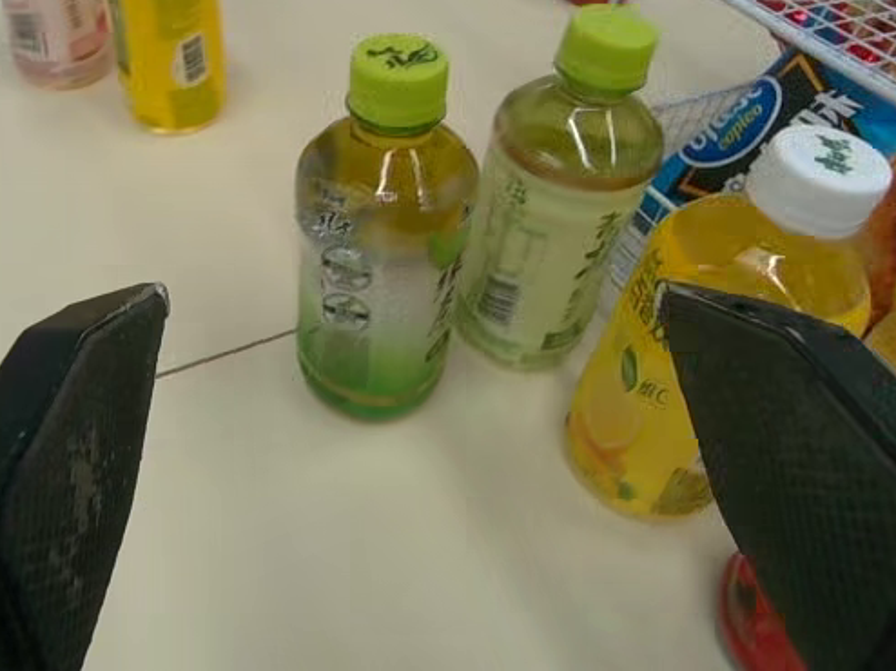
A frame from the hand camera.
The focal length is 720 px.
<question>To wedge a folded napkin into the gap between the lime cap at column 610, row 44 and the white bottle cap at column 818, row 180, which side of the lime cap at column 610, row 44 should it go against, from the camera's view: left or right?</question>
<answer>right</answer>
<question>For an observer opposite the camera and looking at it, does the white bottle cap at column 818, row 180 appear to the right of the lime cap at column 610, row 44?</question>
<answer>no</answer>
